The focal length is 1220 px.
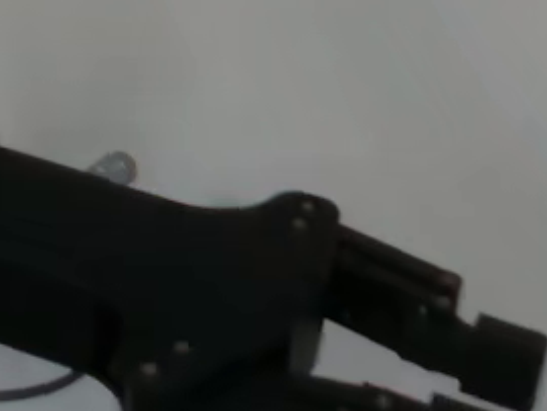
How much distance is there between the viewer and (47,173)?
1.007 ft

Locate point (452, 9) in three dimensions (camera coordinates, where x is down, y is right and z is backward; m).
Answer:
(-0.090, 0.082, -0.561)

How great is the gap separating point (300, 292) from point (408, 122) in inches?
10.13

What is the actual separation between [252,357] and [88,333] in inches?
1.63

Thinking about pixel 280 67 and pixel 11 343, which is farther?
pixel 280 67

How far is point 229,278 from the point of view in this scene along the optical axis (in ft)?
0.900

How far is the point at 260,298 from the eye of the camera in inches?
10.56

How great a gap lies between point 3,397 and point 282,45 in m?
0.204

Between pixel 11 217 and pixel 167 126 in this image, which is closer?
pixel 11 217

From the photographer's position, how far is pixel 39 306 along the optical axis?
278 millimetres

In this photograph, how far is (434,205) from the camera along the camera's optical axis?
19.22 inches

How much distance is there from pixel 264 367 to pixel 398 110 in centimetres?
28.2

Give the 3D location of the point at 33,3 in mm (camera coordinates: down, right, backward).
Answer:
(-92, -108, -575)

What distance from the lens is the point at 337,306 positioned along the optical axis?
29.3cm

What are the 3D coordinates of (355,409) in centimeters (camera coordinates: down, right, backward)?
(4.1, 1.6, -24.3)

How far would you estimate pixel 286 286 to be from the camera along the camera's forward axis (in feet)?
0.896

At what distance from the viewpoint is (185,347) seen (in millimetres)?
254

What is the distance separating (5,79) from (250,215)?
0.905 ft

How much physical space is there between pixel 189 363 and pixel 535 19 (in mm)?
354

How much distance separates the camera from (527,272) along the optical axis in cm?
46.5
